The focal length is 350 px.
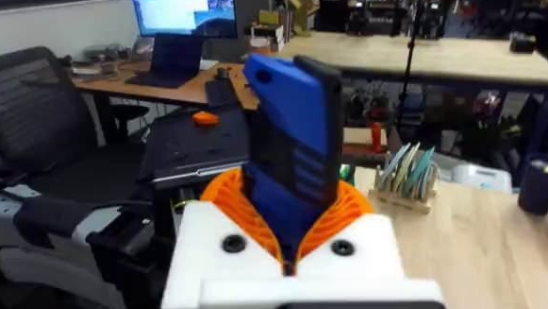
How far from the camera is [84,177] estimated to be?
1655 mm

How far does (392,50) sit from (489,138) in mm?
864

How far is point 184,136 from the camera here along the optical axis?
1004mm

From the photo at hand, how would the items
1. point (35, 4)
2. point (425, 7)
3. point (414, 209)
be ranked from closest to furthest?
point (414, 209), point (35, 4), point (425, 7)

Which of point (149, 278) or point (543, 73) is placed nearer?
point (149, 278)

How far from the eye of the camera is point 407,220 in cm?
67.8

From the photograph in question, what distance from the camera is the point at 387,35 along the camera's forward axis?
2992 millimetres

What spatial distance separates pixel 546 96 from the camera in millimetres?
1731

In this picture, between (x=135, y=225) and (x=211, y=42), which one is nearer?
(x=135, y=225)

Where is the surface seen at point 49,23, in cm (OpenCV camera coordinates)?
(-148.0, -86.7, 228.9)

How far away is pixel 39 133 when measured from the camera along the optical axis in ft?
5.32

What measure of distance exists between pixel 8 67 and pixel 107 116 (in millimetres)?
796

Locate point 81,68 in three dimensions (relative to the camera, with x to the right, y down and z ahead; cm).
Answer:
(-118.3, -52.9, 213.5)

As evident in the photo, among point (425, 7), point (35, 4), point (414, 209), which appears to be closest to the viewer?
point (414, 209)

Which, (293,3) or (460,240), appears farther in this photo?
(293,3)

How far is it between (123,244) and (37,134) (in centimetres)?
159.8

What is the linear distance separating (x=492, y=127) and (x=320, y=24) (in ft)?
7.84

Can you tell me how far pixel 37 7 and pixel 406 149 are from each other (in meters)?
2.49

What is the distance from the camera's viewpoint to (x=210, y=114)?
1105 mm

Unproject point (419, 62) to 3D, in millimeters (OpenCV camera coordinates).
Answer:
(872, -551, 2054)

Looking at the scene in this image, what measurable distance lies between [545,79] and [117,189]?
2158 mm

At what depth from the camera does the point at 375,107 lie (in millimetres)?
2714

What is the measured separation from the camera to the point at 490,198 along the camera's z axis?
28.16 inches
